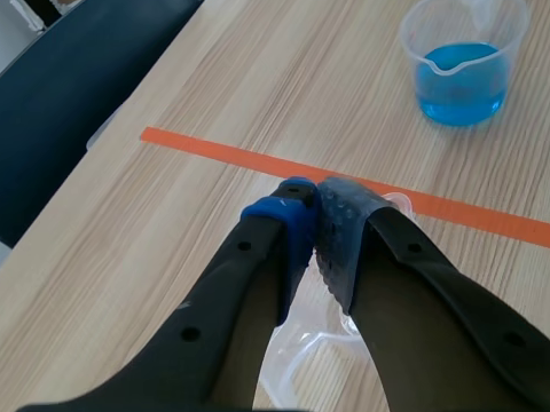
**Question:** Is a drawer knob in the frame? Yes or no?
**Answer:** No.

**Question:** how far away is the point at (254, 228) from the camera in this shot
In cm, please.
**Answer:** 9.6

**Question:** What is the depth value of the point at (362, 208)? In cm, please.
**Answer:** 10.4

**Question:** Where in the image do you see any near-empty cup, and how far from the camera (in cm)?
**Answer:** (298, 361), 33.9 cm

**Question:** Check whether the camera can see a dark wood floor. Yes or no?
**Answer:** No.

